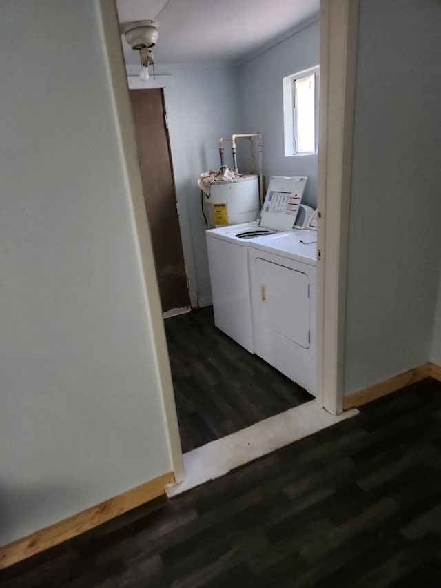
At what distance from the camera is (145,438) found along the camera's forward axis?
1.53m

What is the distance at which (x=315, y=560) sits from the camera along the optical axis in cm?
129

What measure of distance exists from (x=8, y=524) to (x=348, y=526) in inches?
50.7

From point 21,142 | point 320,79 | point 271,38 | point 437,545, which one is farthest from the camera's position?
point 271,38

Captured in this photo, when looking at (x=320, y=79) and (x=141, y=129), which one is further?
(x=141, y=129)

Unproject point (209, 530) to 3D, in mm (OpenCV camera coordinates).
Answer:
(-45, 927, 1436)

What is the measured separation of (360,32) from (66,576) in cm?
233

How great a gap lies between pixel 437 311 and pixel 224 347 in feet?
4.79

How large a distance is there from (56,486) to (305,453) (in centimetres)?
110

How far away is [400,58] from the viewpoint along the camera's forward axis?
60.9 inches

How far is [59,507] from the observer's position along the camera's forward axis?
145 cm

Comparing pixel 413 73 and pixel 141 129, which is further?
pixel 141 129

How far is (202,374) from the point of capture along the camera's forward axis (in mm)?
2504

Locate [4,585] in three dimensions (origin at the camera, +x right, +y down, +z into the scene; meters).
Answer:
(-0.78, 1.05, 1.32)

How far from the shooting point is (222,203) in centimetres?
299

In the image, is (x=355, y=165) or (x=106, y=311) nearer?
(x=106, y=311)

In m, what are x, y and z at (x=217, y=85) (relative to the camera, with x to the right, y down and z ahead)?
(-0.03, -1.83, 3.21)

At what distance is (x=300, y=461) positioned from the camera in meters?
1.71

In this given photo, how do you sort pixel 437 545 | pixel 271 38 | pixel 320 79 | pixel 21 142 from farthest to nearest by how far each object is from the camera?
pixel 271 38
pixel 320 79
pixel 437 545
pixel 21 142

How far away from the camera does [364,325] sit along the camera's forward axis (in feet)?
6.19

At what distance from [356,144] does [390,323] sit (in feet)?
3.14

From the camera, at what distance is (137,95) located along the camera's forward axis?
2.97 metres

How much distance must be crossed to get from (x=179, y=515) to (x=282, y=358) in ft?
3.73
